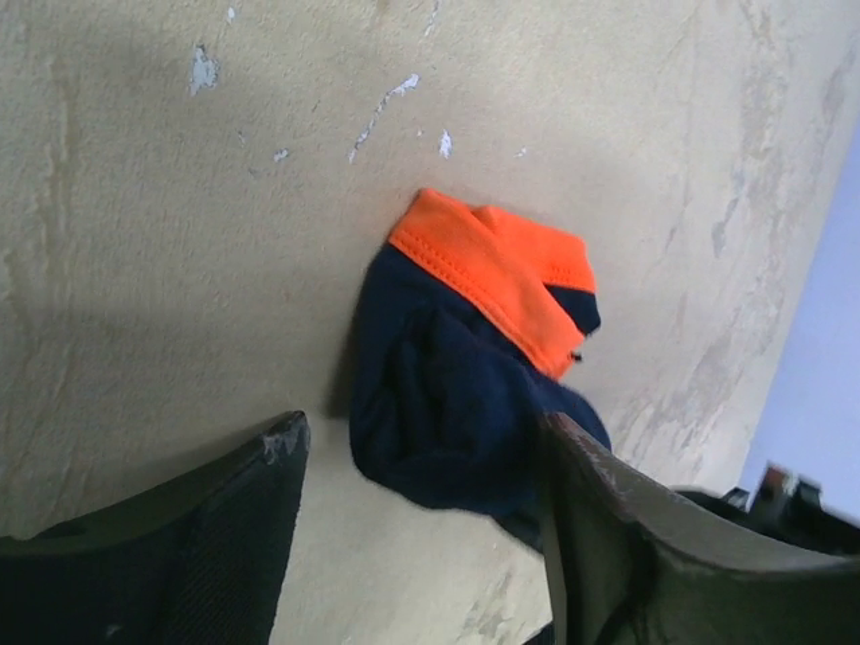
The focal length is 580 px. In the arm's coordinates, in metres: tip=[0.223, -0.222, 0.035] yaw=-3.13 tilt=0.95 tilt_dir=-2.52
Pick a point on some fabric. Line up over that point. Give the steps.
Fabric: pixel (476, 315)
Where the gripper would land: (432, 425)
Gap right in the picture ≈ 0.025 m
Gap up in the picture ≈ 0.022 m
Picture right, in the arm's axes = (cos(yaw), sin(yaw)) = (cos(-3.13), sin(-3.13)) = (-1.000, -0.012)
Picture up, in the arm's axes = (-sin(yaw), cos(yaw)) = (0.012, -1.000)
Move = gap right * picture right + gap up * picture up = 0.025 * (-1.000, -0.012) + 0.022 * (0.012, -1.000) = (-0.025, -0.022) m
Target = tip + move = (0.223, -0.222) + (-0.025, -0.022) = (0.198, -0.244) m
Distance to move = sqrt((-0.025)^2 + (-0.022)^2) = 0.033 m
Lined up before moving (within 0.02 m)? 0.033 >= 0.02, so no
